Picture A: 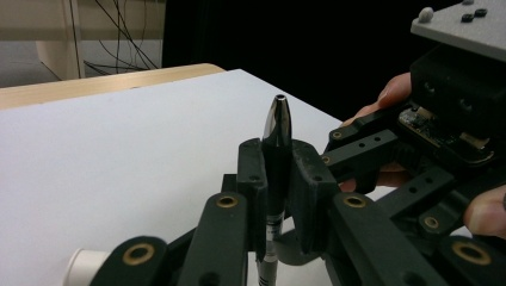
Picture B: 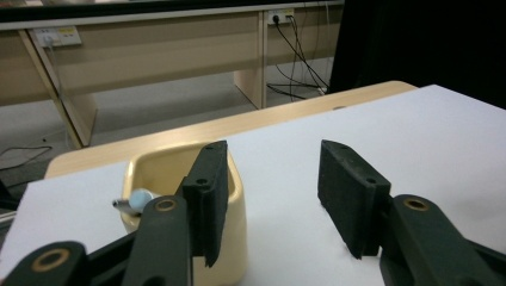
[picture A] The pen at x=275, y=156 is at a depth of 9.6 cm.
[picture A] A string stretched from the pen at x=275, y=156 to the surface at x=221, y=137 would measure 27.9 cm.
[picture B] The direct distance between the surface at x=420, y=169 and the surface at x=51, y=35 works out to 161.3 cm.
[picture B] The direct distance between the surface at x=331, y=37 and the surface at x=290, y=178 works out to 170.6 cm.
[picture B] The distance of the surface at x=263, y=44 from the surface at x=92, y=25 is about 95.2 cm.
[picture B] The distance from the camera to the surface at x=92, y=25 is 130.8 cm.
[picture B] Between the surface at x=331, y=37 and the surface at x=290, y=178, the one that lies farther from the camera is the surface at x=331, y=37.
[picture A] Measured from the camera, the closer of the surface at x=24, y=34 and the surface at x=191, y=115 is the surface at x=191, y=115.
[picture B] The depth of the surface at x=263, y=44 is 166.3 cm.
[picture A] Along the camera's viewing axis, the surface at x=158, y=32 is 168.5 cm out.
